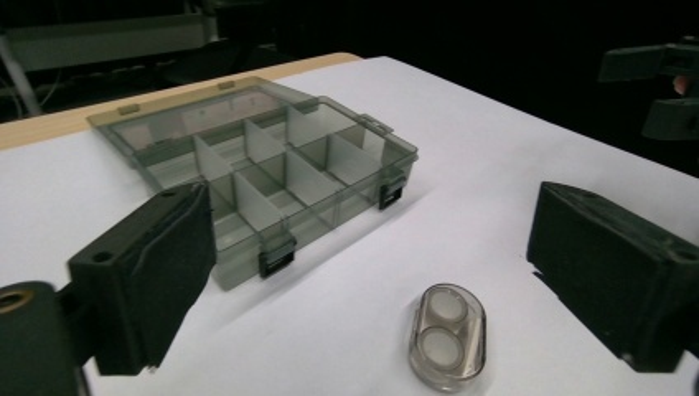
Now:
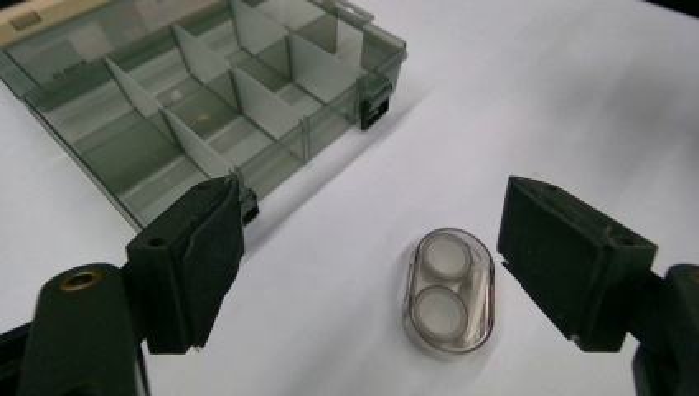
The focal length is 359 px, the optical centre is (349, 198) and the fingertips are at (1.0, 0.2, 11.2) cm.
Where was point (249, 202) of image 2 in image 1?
[291, 246]
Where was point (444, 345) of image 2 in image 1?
[444, 372]
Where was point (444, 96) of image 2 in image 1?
[445, 192]
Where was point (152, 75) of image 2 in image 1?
[223, 152]
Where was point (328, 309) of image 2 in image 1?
[345, 342]
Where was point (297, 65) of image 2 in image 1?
[332, 157]
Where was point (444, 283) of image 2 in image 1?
[445, 325]
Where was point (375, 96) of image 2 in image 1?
[392, 182]
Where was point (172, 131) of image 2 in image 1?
[234, 190]
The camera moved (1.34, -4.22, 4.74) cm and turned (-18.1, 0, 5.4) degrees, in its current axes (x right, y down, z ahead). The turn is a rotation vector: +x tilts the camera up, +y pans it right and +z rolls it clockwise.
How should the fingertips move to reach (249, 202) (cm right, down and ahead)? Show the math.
Match in image 1: (291, 246)
Lens distortion: small
Corrected for the turn = (291, 246) rotated by (18.1, 0, -5.4) degrees = (290, 137)
Shift in y = 137 - 202 = -65 px
Pixels from centre = 137 - 198 = -61 px
Depth = (focal length * move down - pixels from centre * move ahead) / shift = (359 * (-4.22) - (-61) * 4.74) / (-65) = (-1514.98 - (-289.14)) / (-65) = -1225.84 / (-65) = 18.9 cm
Right of the camera = (x - centre x) * depth / focal length = (249 - 349) * 18.9 / 359 = -5.3 cm
Down from the camera = (y - centre y) * depth / focal length = (202 - 198) * 18.9 / 359 = 0.2 cm
From the fingertips = (right, down, depth) - fingertips = (-5.3, 0.2, 18.9) - (1.0, 0.2, 11.2) = (-6.3, 0.0, 7.7) cm
If I closed now, would that point be between the fingertips? no
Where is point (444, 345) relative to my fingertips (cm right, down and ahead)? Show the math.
Match in image 1: (444, 372)
Lens distortion: small
Corrected for the turn = (444, 372) rotated by (18.1, 0, -5.4) degrees = (445, 239)
Shift in y = 239 - 345 = -106 px
Pixels from centre = 239 - 198 = 41 px
Depth = (focal length * move down - pixels from centre * move ahead) / shift = (359 * (-4.22) - 41 * 4.74) / (-106) = (-1514.98 - 194.34) / (-106) = -1709.32 / (-106) = 16.1 cm
Right of the camera = (x - centre x) * depth / focal length = (444 - 349) * 16.1 / 359 = 4.3 cm
Down from the camera = (y - centre y) * depth / focal length = (345 - 198) * 16.1 / 359 = 6.6 cm
From the fingertips = (right, down, depth) - fingertips = (4.3, 6.6, 16.1) - (1.0, 0.2, 11.2) = (3.3, 6.4, 4.9) cm
If I closed now, would that point be between the fingertips? no
